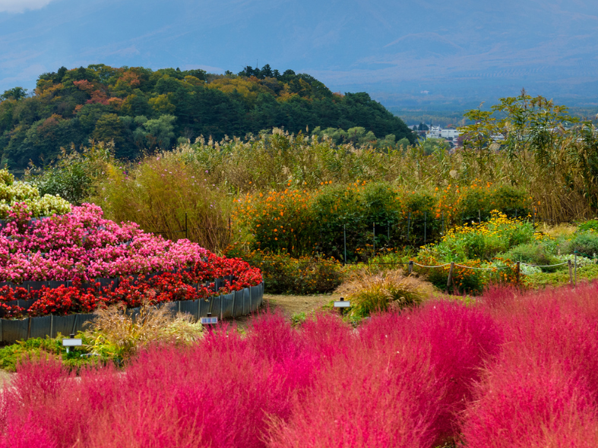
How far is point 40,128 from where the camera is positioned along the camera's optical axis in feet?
121

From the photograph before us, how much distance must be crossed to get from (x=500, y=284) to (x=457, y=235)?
13.7 ft

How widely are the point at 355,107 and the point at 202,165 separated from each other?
100ft

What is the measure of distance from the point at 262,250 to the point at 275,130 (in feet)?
24.8

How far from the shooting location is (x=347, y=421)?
11.4 feet

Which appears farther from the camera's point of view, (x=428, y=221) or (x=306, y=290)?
(x=428, y=221)

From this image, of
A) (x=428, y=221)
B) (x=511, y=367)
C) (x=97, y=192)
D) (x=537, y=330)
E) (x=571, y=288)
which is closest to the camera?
(x=511, y=367)

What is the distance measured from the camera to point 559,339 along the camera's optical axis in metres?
5.10

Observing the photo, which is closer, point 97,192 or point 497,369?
point 497,369

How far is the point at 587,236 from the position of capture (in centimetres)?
1234

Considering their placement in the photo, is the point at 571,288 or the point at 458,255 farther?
the point at 458,255

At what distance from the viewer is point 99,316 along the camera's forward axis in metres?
8.04

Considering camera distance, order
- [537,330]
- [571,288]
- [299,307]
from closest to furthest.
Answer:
[537,330] → [571,288] → [299,307]

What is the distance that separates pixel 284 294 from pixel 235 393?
23.3 ft

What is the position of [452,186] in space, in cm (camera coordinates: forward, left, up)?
(1552, -270, 66)

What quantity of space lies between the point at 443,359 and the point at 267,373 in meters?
1.11

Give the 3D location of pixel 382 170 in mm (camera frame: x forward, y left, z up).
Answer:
(17636, -1675, 1094)

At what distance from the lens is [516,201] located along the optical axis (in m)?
14.5

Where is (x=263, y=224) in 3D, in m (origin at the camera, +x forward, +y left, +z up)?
(13.05, 0.57, -0.01)

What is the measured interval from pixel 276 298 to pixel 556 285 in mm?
3385

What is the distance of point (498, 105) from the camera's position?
59.3 feet

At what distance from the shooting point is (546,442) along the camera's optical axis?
10.1 feet

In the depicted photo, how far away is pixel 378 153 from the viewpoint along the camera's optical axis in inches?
746
